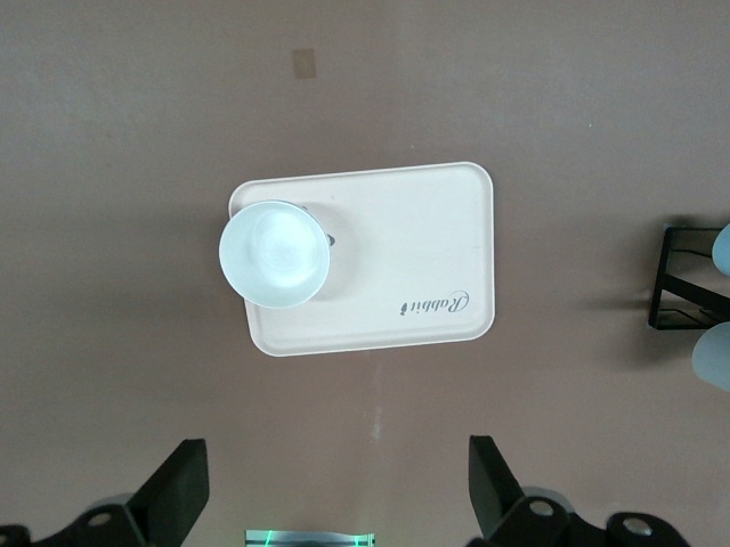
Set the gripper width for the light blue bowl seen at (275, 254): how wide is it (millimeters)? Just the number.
118
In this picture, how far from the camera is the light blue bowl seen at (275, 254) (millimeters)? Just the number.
519
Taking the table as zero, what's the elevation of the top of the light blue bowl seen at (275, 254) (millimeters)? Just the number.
53
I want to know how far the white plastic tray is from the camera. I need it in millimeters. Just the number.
538
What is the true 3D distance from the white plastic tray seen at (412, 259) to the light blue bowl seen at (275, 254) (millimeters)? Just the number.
163
